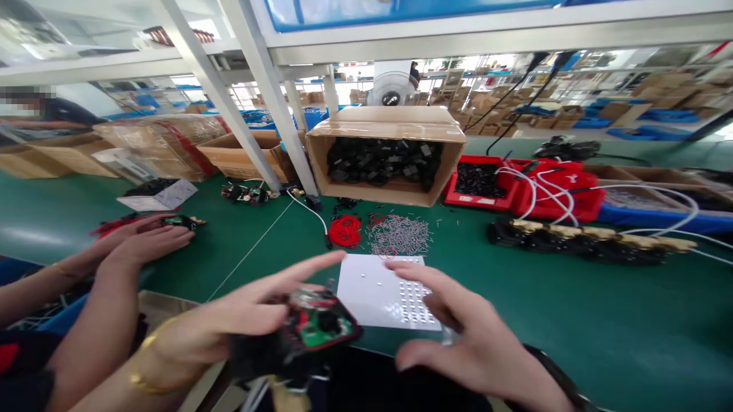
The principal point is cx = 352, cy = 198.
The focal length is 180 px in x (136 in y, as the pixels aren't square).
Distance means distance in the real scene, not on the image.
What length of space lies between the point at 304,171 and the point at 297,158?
0.056 metres

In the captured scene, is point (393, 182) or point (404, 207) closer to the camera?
point (404, 207)

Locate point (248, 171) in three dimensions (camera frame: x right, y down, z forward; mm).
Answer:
(-433, -152, 741)

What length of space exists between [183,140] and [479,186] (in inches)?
41.35

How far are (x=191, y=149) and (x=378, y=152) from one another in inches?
28.32

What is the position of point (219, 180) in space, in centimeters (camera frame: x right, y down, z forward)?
(-58.1, -10.3, 77.5)

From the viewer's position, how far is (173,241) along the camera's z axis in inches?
17.38

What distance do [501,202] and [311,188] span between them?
56.5 cm

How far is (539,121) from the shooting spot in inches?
160.83

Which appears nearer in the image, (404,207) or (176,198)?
(404,207)

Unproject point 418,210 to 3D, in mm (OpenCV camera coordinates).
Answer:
(205, 49, 547)

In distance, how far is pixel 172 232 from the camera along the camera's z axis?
1.437 ft

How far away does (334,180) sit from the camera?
26.47 inches

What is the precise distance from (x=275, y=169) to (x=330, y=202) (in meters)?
0.254

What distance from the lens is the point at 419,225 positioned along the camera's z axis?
1.619 feet

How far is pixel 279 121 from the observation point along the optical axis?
0.390 metres

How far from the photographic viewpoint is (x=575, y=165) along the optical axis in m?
0.504

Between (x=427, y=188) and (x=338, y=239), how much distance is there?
1.254ft

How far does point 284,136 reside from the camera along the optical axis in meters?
0.423

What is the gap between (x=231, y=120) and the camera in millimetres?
433
